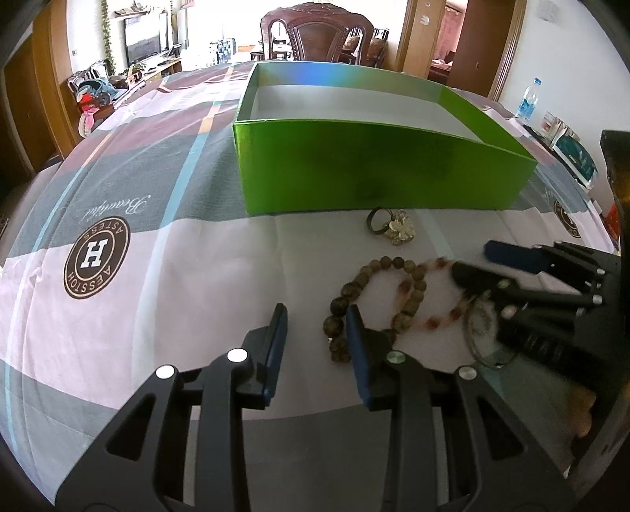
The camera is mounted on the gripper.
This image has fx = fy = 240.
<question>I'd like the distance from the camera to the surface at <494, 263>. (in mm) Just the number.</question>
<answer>157</answer>
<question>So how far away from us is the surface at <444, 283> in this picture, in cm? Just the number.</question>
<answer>15.1</answer>
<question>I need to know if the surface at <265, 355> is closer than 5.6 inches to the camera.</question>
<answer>Yes.</answer>
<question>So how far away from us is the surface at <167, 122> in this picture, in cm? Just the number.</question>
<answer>26.9</answer>
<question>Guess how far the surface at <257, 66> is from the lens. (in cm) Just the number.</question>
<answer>21.9</answer>
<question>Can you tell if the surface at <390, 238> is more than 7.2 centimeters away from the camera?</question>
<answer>Yes.</answer>
